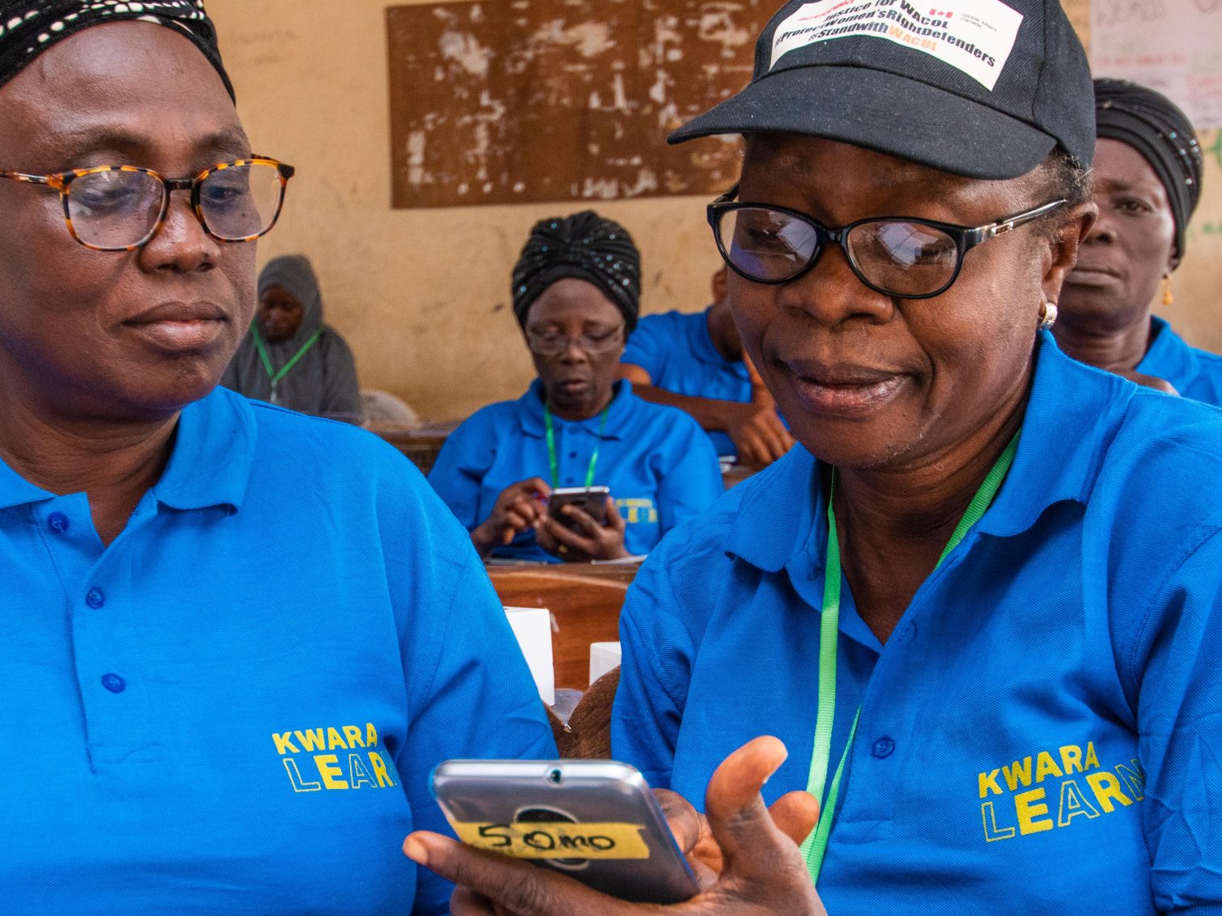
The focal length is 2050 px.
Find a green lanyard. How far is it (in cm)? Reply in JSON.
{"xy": [833, 658], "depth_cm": 89.4}
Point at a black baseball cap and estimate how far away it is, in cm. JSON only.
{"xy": [922, 63], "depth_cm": 82.1}
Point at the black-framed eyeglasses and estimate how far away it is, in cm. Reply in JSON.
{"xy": [860, 245], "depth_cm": 83.2}
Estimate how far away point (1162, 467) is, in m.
0.814
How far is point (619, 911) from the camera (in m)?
0.681
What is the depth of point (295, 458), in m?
0.963
